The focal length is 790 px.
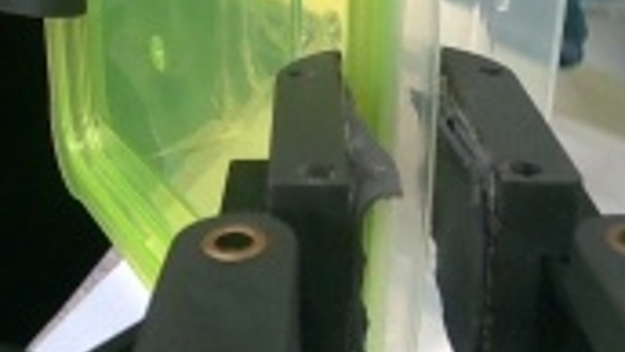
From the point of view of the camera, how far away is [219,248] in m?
0.071

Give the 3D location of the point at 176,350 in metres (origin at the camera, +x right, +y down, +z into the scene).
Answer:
(-0.010, 0.012, 0.059)

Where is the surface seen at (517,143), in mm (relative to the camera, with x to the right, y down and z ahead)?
(22, -4, 83)

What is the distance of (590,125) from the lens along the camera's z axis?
0.748 ft

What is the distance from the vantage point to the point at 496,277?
0.260 ft

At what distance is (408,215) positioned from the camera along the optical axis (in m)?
0.103

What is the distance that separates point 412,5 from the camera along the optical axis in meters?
0.097

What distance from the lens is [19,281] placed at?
1.405m

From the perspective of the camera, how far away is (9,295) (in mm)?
1402

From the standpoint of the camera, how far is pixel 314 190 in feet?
0.247

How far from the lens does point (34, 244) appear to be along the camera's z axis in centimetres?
139.6
